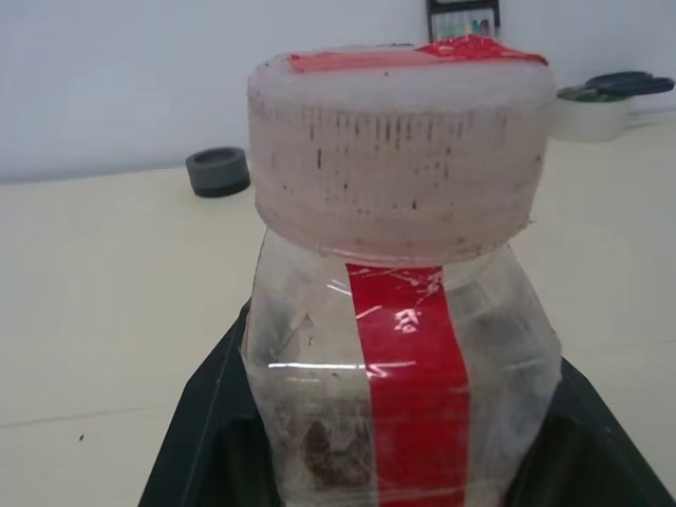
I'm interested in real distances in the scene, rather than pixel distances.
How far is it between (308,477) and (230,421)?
1.5 centimetres

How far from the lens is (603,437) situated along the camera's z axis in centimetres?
6.2

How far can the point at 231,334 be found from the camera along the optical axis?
7.7 centimetres

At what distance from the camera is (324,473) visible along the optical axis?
6.1 centimetres

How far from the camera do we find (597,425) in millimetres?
63

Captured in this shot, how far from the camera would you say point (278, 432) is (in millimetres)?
61

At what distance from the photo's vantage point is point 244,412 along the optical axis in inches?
2.40

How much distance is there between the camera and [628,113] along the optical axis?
20.52 inches

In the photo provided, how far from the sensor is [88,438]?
217mm

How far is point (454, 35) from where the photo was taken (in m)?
0.50

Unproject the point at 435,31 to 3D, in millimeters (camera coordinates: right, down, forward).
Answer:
(114, -269, 497)

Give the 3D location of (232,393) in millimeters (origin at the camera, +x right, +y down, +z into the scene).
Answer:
(-17, 21, 64)

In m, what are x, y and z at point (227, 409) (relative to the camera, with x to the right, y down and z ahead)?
(-0.017, 0.023, 0.062)
